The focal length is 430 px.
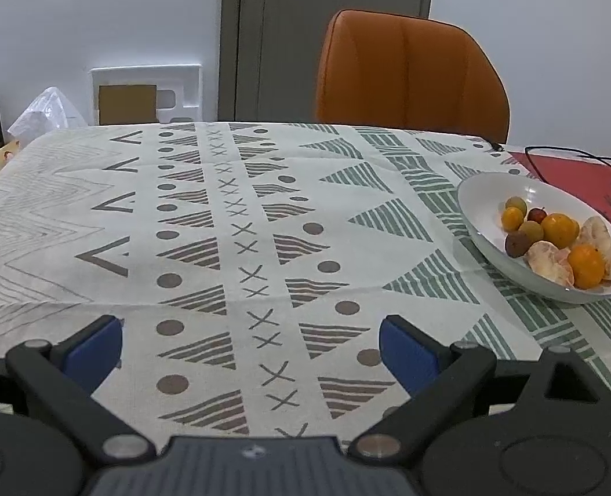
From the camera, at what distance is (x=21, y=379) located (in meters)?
0.071

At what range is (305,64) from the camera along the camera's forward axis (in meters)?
1.690

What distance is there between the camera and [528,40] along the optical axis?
1.106 metres

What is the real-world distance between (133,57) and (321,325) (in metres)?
1.624

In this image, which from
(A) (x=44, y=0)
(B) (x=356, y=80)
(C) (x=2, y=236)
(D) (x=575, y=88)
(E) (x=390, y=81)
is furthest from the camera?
(A) (x=44, y=0)

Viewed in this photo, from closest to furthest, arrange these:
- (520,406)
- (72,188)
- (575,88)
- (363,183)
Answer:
(520,406)
(72,188)
(363,183)
(575,88)

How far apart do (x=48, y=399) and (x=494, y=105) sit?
39.19 inches

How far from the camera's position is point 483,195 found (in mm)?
432

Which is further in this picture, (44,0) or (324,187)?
(44,0)

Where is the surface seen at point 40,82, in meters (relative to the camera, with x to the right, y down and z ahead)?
(-1.097, -0.688, 1.461)

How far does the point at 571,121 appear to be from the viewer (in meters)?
1.000

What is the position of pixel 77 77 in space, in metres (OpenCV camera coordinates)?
(-0.929, -0.698, 1.496)

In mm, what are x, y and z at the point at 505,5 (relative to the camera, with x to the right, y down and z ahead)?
(701, -786, 1167)

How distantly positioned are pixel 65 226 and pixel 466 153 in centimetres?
52.5

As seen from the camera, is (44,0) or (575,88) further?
(44,0)

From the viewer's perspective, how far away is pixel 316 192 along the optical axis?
0.435 metres

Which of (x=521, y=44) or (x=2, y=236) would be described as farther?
(x=521, y=44)

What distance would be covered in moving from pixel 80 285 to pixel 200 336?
100 millimetres

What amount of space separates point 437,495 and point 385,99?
878 millimetres

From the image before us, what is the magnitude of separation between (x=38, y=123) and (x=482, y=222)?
5.136ft

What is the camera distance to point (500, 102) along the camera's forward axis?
863mm

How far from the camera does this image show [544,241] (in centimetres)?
37.8

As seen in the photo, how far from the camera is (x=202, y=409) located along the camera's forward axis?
227 mm
